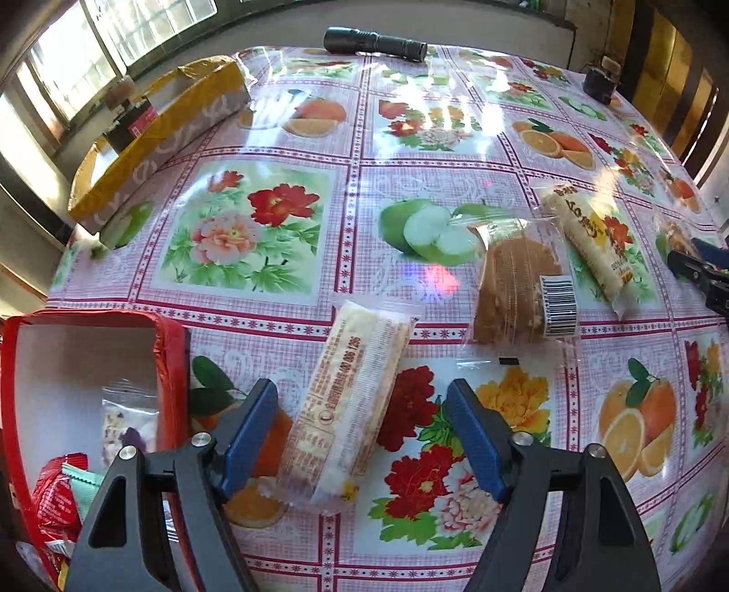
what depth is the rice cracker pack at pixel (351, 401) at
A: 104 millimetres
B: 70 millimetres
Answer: A
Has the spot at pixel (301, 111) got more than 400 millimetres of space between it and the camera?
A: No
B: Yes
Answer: A
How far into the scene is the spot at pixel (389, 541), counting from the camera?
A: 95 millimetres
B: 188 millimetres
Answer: A
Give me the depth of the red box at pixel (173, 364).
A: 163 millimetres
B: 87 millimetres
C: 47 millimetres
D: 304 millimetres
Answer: B
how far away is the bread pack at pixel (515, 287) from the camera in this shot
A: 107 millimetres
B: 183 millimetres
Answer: A
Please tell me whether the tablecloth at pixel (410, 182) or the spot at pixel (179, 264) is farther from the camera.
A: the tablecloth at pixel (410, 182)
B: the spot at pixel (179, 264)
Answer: A
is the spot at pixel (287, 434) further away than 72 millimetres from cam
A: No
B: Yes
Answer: B
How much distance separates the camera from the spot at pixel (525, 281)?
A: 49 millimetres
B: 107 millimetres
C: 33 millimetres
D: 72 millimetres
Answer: B
